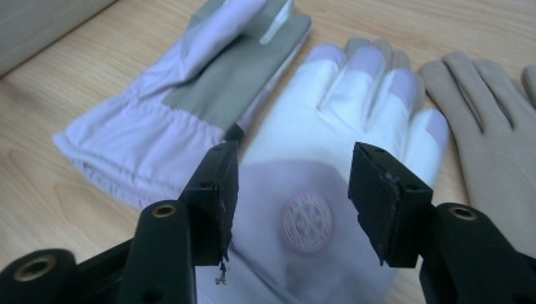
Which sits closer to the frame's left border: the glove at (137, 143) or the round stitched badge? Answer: the glove
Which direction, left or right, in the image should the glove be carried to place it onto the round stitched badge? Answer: right
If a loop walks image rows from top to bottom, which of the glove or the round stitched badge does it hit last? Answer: the round stitched badge
